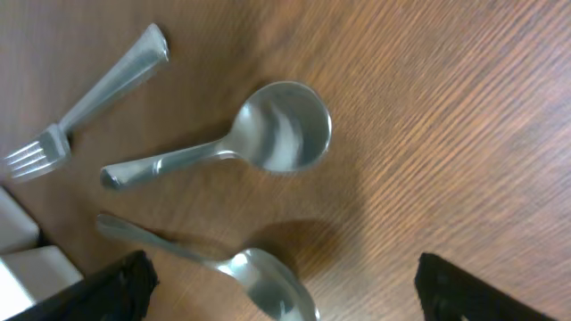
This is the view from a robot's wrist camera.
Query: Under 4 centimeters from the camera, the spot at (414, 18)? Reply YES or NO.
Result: NO
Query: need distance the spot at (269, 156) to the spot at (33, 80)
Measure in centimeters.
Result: 21.3 centimeters
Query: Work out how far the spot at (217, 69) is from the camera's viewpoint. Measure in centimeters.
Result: 15.3 centimeters
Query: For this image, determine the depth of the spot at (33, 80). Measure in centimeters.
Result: 22.6 centimeters
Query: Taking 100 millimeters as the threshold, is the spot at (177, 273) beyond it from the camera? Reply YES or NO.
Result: YES
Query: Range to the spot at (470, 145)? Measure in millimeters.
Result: 112 millimeters
